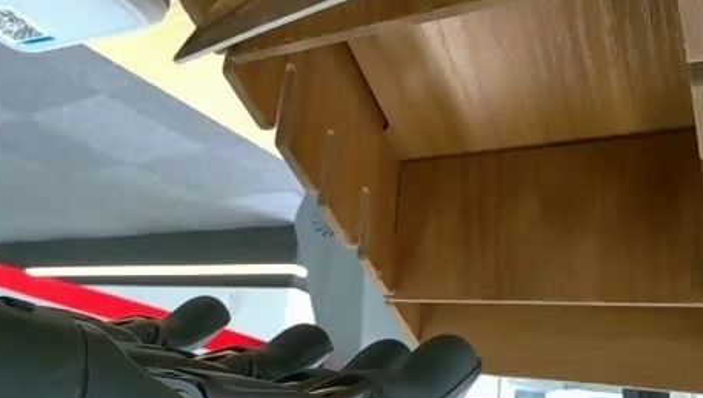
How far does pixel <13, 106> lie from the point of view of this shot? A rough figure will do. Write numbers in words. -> eight feet
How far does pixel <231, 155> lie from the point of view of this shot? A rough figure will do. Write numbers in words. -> eight feet
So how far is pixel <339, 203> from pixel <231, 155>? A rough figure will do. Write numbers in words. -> eight feet
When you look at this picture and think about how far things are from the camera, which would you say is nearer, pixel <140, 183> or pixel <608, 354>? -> pixel <608, 354>
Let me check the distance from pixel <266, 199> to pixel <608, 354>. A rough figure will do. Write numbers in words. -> nine feet
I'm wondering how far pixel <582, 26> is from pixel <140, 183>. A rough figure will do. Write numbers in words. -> ten feet
